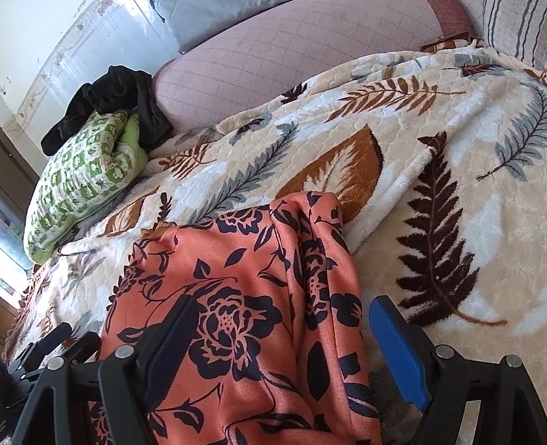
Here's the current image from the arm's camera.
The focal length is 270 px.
<question>Find which of the surface at (338, 112) and the surface at (316, 292) lies farther from the camera.
A: the surface at (316, 292)
B: the surface at (338, 112)</question>
<answer>B</answer>
<question>Does the surface at (296, 205) fall at a range of less than 45 centimetres from the camera?
A: No
B: Yes</question>
<answer>B</answer>
<question>Estimate depth: the surface at (219, 234).
A: 37 centimetres
B: 24 centimetres</question>
<answer>B</answer>
<question>how far away is the surface at (416, 41) from the camera in this shot
A: 36 centimetres
B: 22 centimetres
C: 59 centimetres
D: 13 centimetres</question>
<answer>A</answer>
<question>the surface at (500, 210) further than 7 centimetres from cam
A: Yes
B: No</question>
<answer>A</answer>
